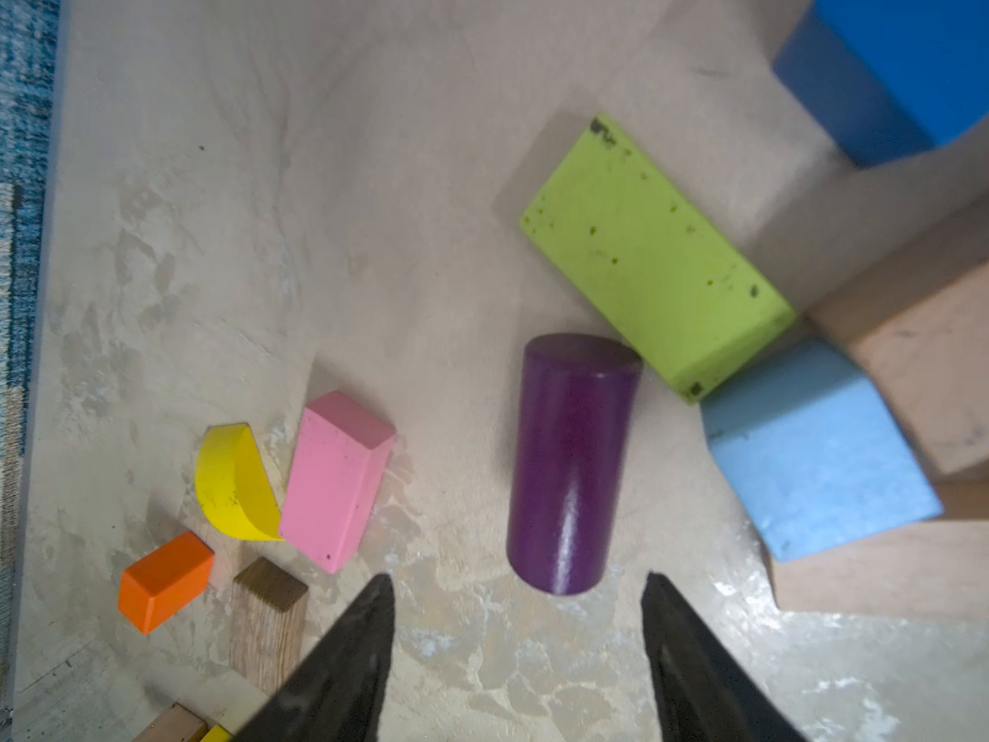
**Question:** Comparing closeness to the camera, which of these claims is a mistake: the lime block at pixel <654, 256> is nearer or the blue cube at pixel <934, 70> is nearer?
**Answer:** the lime block is nearer

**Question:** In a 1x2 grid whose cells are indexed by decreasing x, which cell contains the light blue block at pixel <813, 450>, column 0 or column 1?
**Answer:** column 0

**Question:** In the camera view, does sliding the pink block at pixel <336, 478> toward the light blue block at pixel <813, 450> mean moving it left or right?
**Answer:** right

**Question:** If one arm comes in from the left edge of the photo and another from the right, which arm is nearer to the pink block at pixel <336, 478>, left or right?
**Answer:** left

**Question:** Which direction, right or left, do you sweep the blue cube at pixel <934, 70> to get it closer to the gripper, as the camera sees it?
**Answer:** left

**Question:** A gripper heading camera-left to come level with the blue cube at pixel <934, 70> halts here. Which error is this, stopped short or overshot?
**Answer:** overshot

